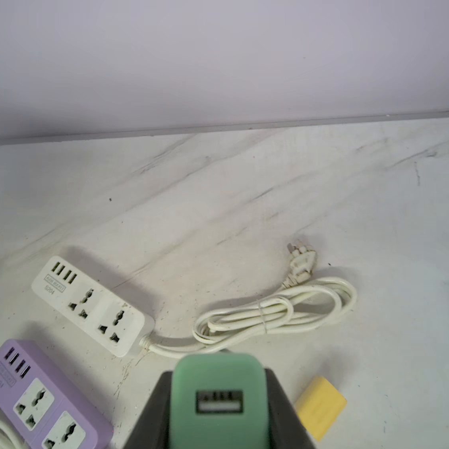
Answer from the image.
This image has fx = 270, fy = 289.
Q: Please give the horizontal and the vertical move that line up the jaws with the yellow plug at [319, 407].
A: Right 9.0 cm, then down 14.3 cm.
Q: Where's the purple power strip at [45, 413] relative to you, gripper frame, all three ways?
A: Left 17.6 cm, then down 18.7 cm, then forward 10.5 cm.
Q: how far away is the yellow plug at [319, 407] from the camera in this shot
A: About 23.5 cm.
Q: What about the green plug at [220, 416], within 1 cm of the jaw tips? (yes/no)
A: No.
